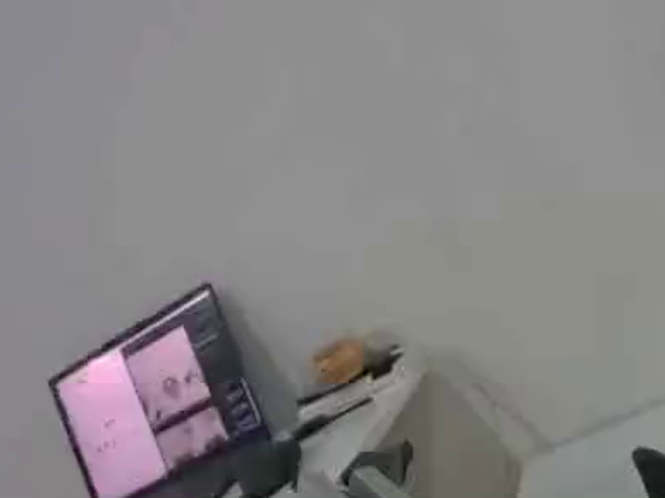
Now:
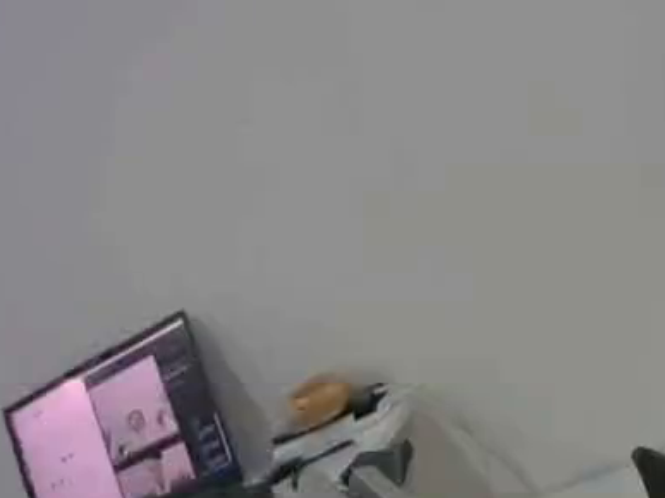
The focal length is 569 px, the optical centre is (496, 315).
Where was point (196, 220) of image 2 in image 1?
[216, 196]
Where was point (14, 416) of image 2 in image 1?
[59, 386]
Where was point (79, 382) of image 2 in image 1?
[117, 352]
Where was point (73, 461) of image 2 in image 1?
[114, 425]
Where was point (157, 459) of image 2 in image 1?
[191, 421]
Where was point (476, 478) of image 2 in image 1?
[490, 433]
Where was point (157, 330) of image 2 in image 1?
[185, 302]
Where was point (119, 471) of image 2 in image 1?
[157, 433]
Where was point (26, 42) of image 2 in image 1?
[48, 29]
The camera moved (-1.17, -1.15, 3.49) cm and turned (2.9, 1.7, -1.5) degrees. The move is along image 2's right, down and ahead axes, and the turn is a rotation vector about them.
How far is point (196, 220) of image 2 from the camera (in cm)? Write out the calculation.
Same point in image 1: (216, 196)
Lens distortion: small
Without the rotation = (216, 196) rotated by (-2.9, -1.7, 1.5) degrees = (200, 217)
Parallax in x = 200 - 196 = 4 px, too small to triangulate
Estimated depth ≈ 74.2 cm
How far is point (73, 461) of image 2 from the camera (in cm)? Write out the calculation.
Same point in image 1: (114, 425)
Lens distortion: small
Without the rotation = (114, 425) rotated by (-2.9, -1.7, 1.5) degrees = (81, 447)
Parallax in y = 447 - 461 = -14 px
Pixels from centre = 447 - 315 = 132 px
Depth = (focal length × move down - pixels from centre × move ahead) / parallax = (569 × (-1.15) - 132 × 3.49) / (-14) = (-654.35 - 460.68) / (-14) = -1115.03 / (-14) = 79.6 cm
